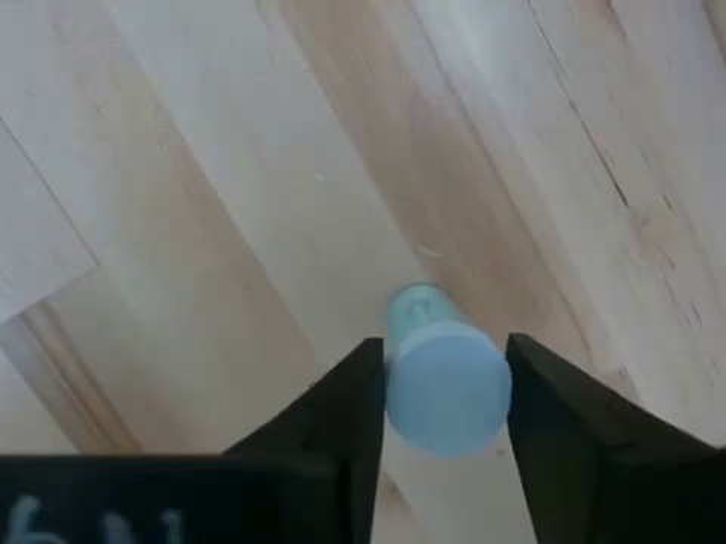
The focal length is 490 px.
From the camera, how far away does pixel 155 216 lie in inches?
6.09

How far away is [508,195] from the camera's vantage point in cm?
14.9

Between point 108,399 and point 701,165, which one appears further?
point 108,399

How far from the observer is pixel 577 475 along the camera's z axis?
66 millimetres

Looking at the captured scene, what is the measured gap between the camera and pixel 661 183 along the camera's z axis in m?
0.146

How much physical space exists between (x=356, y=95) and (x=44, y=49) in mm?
92

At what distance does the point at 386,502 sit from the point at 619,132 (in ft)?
0.469

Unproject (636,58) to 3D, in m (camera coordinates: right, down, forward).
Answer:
(0.082, -0.064, 0.140)

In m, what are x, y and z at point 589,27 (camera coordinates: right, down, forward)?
(0.067, -0.072, 0.140)

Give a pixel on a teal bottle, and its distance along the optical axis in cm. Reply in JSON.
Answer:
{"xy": [445, 384], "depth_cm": 9.3}

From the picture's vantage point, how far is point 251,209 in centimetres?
15.3

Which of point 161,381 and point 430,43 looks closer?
point 430,43

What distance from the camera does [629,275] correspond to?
0.151m

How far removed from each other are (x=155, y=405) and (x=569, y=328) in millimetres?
138

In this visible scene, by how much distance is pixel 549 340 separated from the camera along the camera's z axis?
155mm

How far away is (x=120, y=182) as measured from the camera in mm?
153

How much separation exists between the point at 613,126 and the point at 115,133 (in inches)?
5.93
